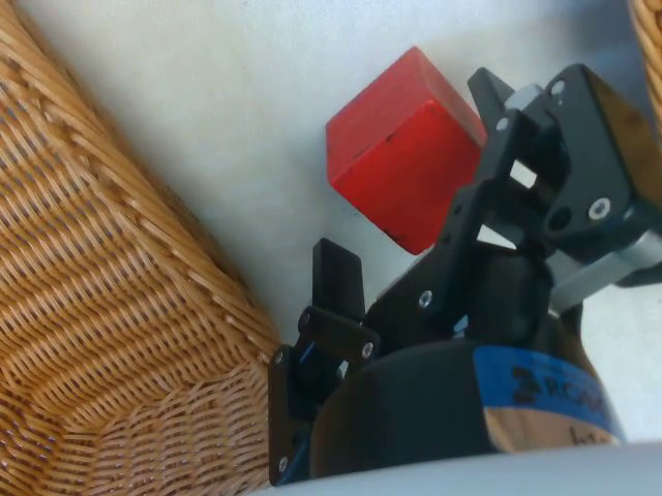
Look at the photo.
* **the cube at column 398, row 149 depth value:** 0.22 meters.
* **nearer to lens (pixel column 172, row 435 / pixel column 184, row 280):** Pixel column 184, row 280.
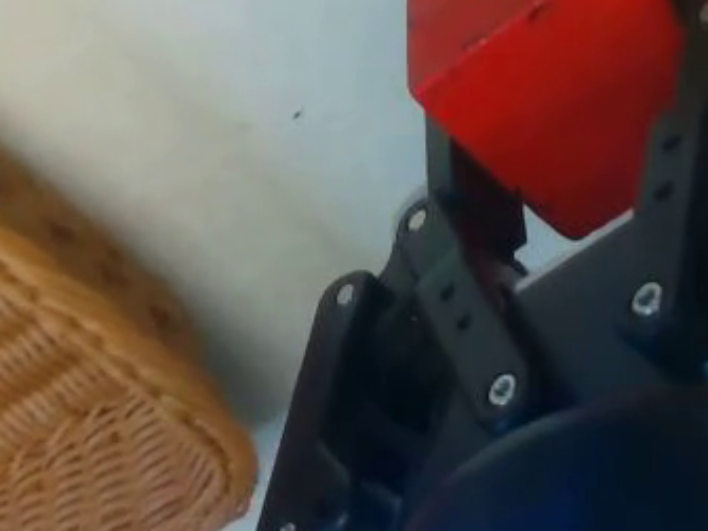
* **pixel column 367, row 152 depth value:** 0.41 meters.
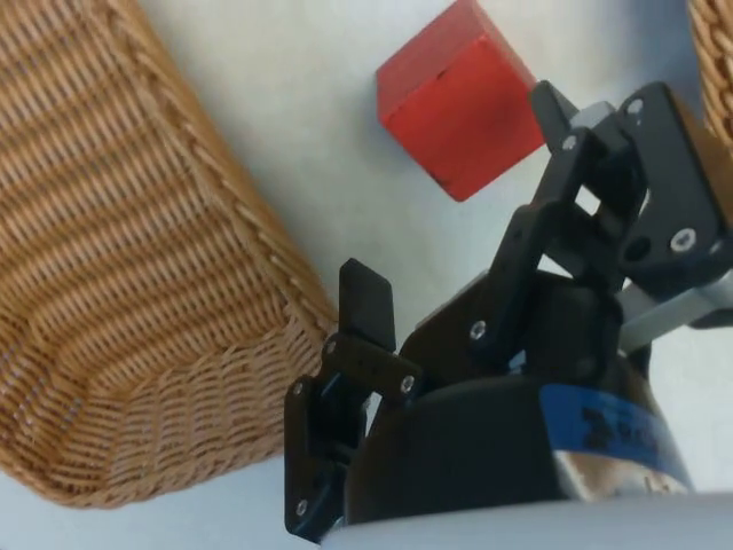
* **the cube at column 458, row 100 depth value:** 0.25 meters.
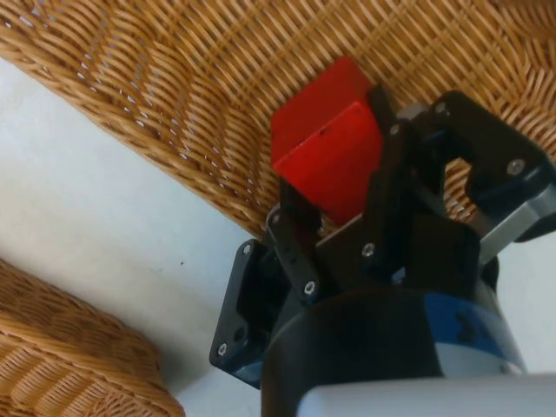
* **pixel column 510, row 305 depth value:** 0.41 meters.
